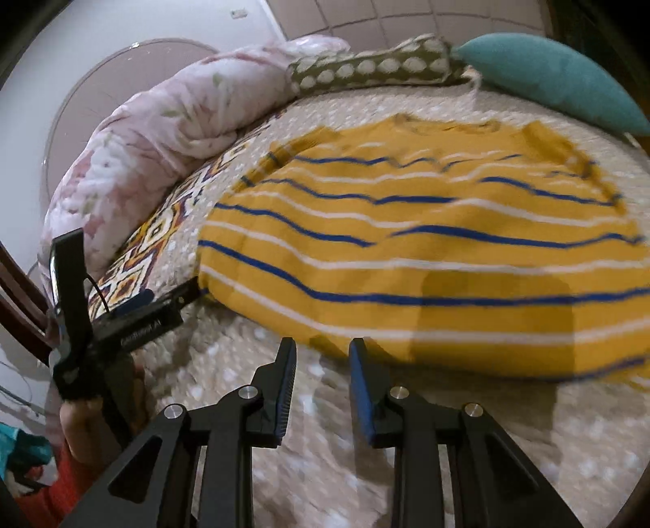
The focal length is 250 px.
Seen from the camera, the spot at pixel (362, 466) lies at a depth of 10 cm.
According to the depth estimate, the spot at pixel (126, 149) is 33 cm from the camera.
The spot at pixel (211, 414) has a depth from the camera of 7 cm.
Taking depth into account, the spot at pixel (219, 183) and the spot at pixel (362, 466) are 40 cm apart.
